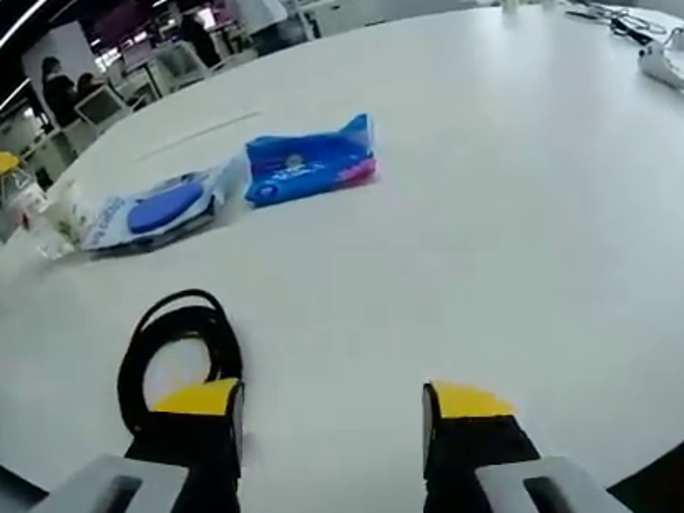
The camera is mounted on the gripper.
As far as I can tell, the spot at pixel (331, 409) is 7 inches from the camera.
As far as I can tell, the spot at pixel (127, 141) is 29 inches from the camera.
As far as I can tell, the spot at pixel (316, 485) is 6 inches from the camera.
